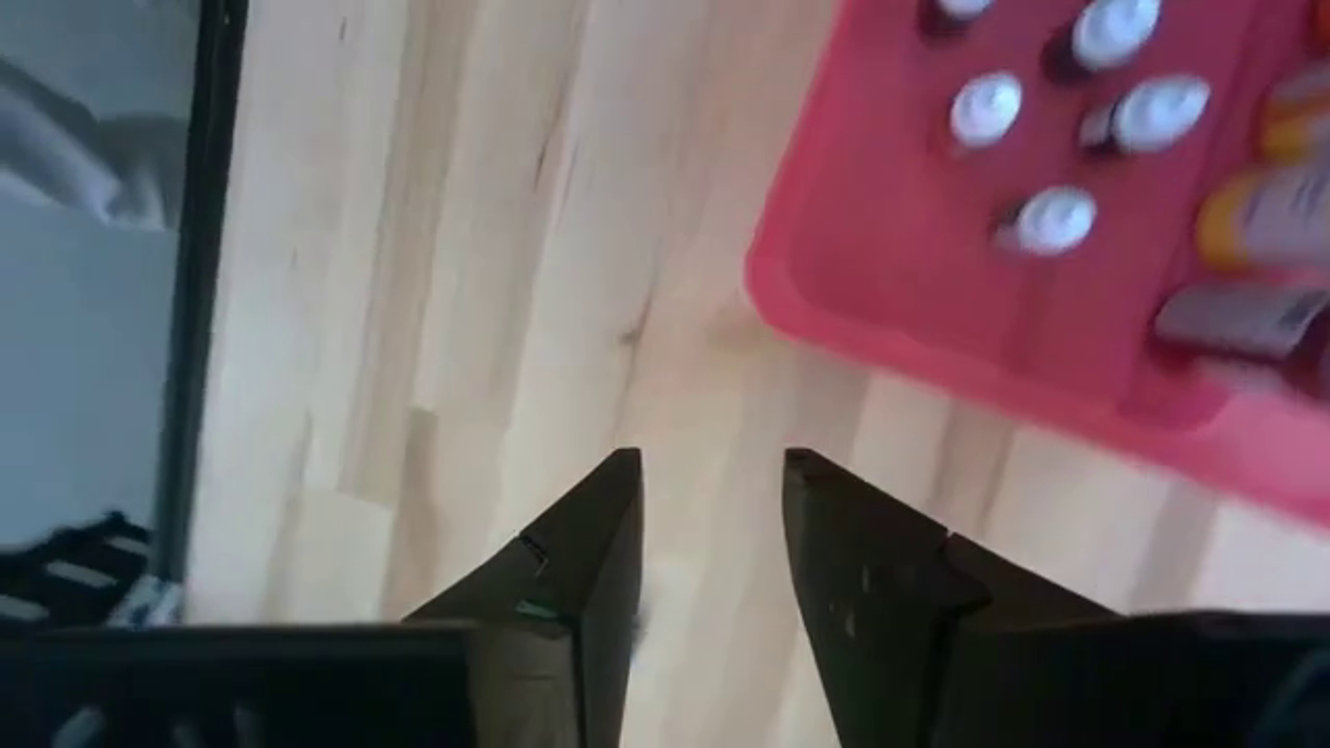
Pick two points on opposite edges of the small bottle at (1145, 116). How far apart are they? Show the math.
Physical size: about 1.9 cm
Endpoints: (1131, 92), (1163, 147)
Size in the image = sqrt((1163 - 1131)^2 + (147 - 92)^2) = 64 px
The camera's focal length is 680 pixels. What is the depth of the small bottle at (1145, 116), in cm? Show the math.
Distance = focal length * physical size / size in the image = 680 * 1.9 / 64 = 20.2 cm
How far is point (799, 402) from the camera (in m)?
0.26
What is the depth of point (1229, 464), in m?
0.24
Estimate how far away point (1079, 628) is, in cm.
4.7
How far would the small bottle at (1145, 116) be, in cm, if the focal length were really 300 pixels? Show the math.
Distance = focal length * physical size / size in the image = 300 * 1.9 / 64 = 8.9 cm
